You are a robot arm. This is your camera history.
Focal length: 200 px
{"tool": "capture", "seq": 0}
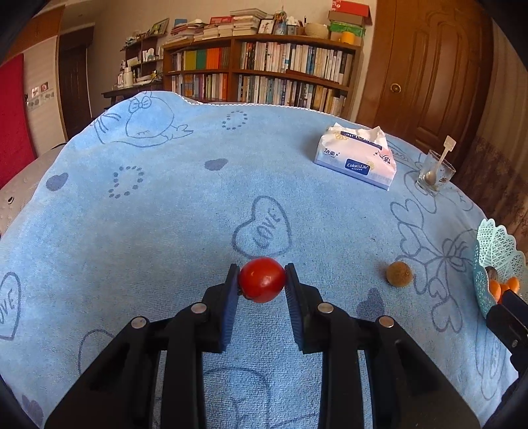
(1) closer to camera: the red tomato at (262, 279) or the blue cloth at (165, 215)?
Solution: red tomato
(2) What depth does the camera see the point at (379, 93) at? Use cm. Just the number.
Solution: 95.5
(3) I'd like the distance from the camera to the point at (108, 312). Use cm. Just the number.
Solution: 11.4
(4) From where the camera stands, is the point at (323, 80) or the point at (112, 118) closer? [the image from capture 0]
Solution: point at (112, 118)
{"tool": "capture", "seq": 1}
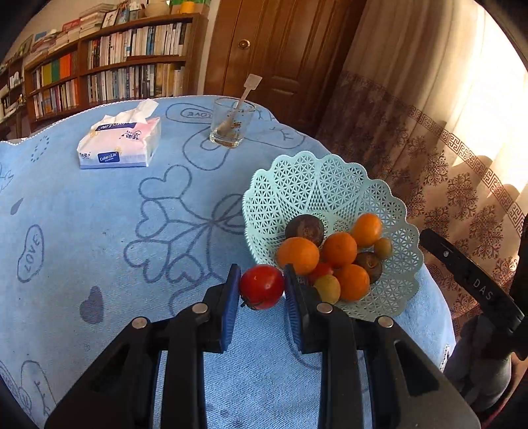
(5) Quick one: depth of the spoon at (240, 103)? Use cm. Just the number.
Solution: 33.1
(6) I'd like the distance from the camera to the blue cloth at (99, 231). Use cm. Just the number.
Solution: 17.2
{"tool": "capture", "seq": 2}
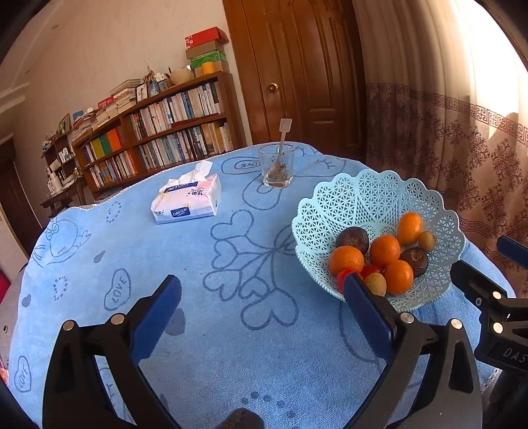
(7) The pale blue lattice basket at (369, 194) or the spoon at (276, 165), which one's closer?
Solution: pale blue lattice basket
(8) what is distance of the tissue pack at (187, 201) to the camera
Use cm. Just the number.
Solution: 33.6
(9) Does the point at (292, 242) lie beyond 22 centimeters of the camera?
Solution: yes
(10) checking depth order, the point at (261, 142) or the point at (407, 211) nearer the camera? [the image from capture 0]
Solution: point at (407, 211)
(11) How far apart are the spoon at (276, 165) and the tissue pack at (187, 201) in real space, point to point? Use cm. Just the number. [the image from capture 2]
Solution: 17.9
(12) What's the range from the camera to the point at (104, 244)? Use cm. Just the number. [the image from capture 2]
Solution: 33.5
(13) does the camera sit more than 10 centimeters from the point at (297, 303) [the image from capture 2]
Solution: yes
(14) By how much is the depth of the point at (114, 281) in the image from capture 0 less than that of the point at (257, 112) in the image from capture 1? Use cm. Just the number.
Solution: 30.2
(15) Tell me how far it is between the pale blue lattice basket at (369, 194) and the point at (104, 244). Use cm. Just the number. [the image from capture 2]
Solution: 50.9
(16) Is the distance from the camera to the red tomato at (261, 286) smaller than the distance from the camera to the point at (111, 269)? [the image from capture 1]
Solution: yes
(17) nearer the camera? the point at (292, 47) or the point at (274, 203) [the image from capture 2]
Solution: point at (274, 203)
